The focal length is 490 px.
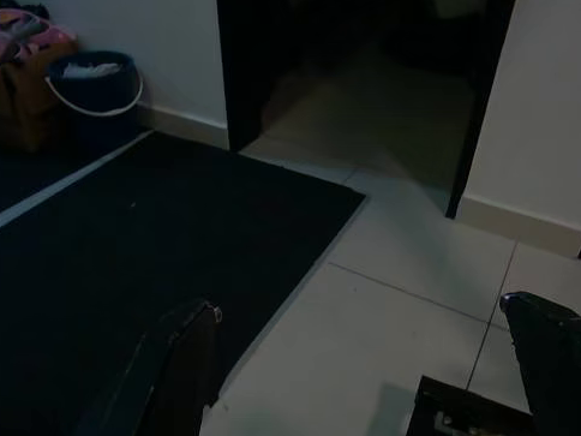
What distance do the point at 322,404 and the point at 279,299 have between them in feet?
0.919

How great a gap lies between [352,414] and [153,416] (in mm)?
920

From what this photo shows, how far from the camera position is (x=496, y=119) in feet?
3.872

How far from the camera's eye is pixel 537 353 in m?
0.093

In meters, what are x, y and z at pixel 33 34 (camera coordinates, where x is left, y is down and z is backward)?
(0.818, -0.584, -1.605)

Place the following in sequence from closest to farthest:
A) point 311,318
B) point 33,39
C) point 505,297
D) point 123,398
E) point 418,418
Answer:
1. point 123,398
2. point 505,297
3. point 418,418
4. point 311,318
5. point 33,39

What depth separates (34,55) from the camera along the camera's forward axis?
1538 millimetres

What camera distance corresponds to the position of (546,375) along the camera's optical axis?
8.8cm

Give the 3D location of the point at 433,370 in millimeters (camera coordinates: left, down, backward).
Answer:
(-295, 315, -982)

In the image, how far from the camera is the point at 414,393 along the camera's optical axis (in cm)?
94.3

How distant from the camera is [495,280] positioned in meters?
1.177

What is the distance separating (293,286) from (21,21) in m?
1.247

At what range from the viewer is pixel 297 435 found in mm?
884

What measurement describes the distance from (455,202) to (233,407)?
804 millimetres

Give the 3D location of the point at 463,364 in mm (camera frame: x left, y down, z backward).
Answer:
(-361, 306, -990)

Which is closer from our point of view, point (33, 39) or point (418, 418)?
point (418, 418)

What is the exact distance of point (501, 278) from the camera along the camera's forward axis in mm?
1183

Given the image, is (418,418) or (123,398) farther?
(418,418)

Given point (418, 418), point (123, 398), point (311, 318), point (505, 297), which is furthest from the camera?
point (311, 318)

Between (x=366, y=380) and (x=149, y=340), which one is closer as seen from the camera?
(x=149, y=340)

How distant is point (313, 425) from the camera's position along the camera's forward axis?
897 mm

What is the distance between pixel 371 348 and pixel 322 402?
165 millimetres

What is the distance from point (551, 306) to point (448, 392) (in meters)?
0.803
